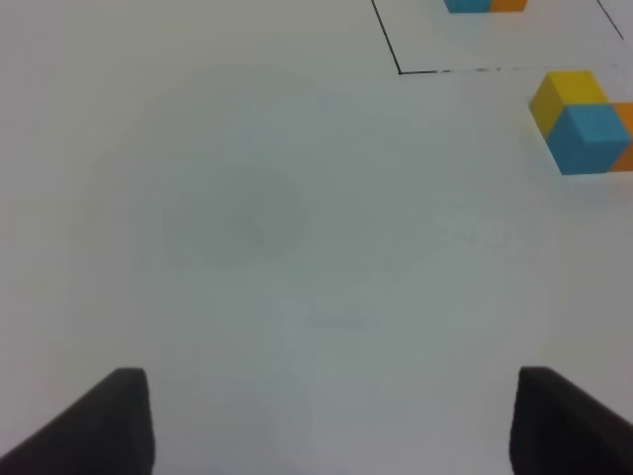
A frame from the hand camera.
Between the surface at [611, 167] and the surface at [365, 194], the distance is 20.2 cm.
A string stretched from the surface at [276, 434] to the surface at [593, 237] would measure 27.5 cm.
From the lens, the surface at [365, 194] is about 44.1 cm away.
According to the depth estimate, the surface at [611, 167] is 48.0 cm from the camera.
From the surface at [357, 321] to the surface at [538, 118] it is 25.8 cm.
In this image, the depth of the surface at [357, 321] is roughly 37.9 cm.
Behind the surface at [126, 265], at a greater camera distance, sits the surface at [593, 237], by 6.4 cm.
